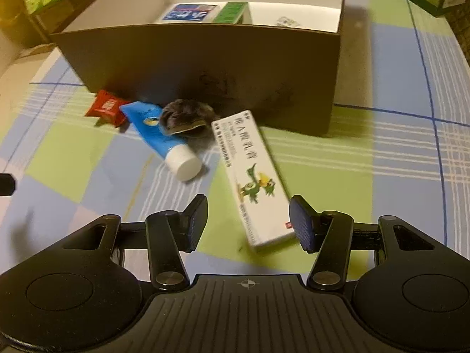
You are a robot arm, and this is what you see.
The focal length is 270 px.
Is the long white carton at <259, 193> small enough across to fit a 2 cm opening? True or false?
false
